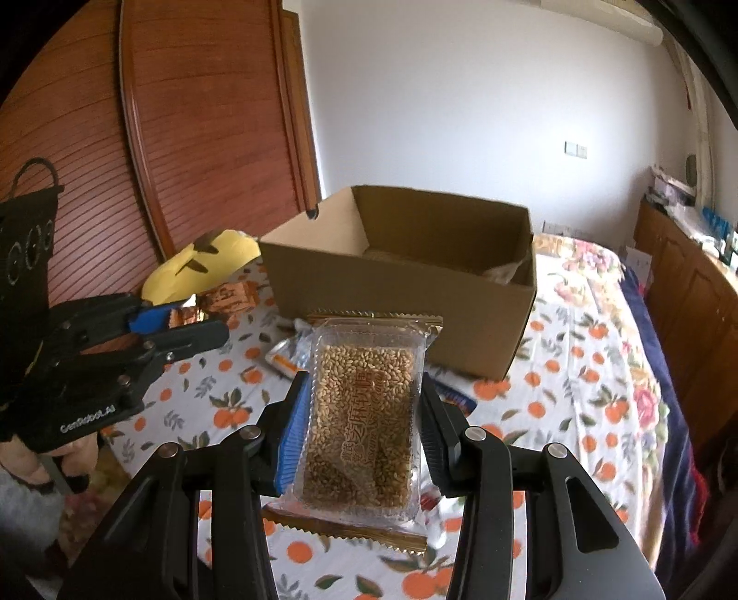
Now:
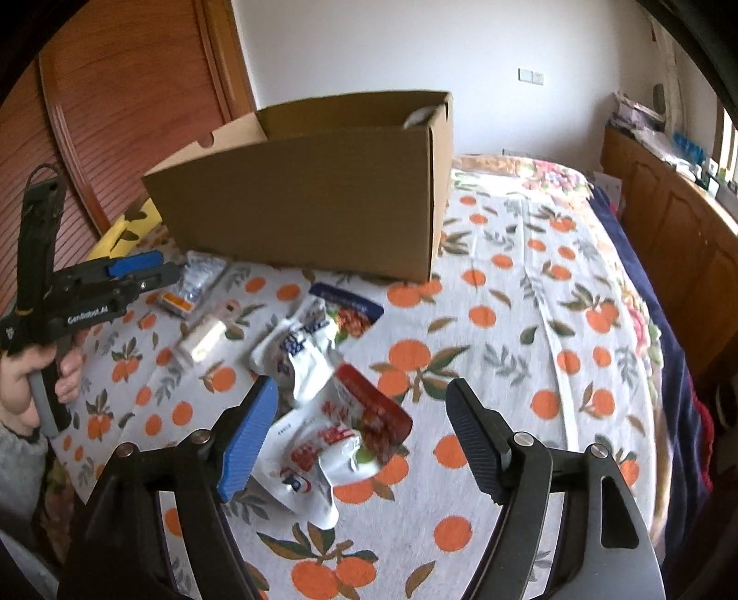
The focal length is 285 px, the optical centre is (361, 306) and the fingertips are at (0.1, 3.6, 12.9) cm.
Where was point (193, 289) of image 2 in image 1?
[305, 358]
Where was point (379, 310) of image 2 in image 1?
[474, 403]
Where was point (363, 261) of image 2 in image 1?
[459, 362]
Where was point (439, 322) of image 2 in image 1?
[509, 413]
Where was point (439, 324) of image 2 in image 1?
[509, 414]
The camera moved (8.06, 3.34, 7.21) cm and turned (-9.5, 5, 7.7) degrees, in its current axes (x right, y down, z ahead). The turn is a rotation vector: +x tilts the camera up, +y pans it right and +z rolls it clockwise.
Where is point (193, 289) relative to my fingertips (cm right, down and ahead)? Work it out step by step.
Same point in image 1: (305, 358)
Lens distortion: too large to triangulate
Depth: about 24.7 cm
Right of the camera: about -16.8 cm
Down from the camera: about -1.7 cm
Offset = (right, down, depth) - fingertips = (-16.8, -1.7, 24.7) - (0.1, 3.6, 12.9) = (-16.9, -5.3, 11.8) cm
Between the fingers? no
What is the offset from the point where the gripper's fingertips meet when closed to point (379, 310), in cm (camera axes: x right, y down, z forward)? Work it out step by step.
Same point in image 1: (474, 403)
Lens distortion: too large to triangulate
Depth: about 18.8 cm
Right of the camera = (x - centre x) * depth / focal length = (379 - 361) * 18.8 / 285 = 1.2 cm
Down from the camera = (y - centre y) * depth / focal length = (310 - 306) * 18.8 / 285 = 0.3 cm
Offset = (right, down, depth) - fingertips = (1.2, 0.3, 18.8) - (0.1, 3.6, 12.9) = (1.1, -3.3, 5.9) cm
Between the fingers? no
